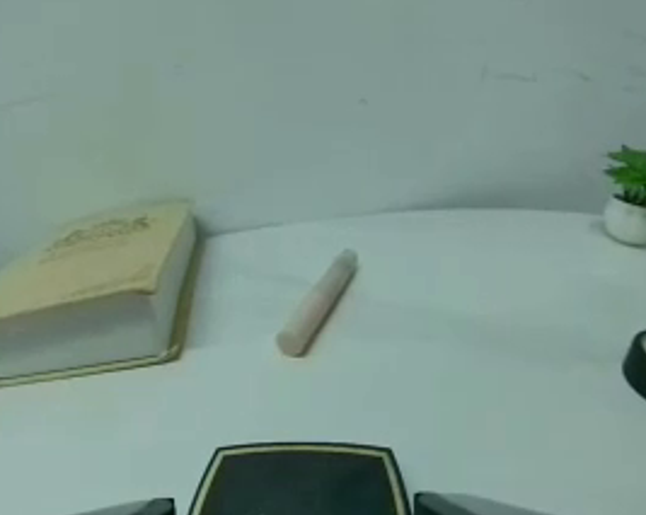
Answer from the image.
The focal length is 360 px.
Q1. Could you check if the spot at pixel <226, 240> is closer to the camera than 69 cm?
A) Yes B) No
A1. A)

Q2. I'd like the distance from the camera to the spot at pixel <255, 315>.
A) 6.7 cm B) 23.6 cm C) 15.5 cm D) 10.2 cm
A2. B)

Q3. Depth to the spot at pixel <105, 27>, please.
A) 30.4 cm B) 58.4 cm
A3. A)

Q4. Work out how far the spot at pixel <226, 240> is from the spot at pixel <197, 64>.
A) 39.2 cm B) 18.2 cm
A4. B)

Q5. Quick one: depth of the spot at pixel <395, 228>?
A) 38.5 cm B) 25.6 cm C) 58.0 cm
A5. A)

